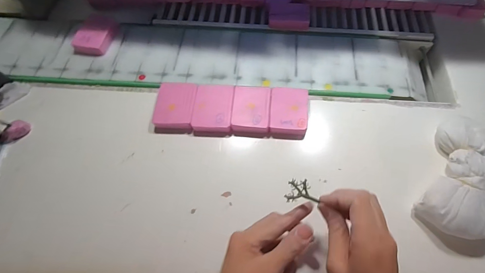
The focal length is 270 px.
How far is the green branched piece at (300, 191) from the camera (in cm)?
28.6
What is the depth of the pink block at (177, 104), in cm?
39.3
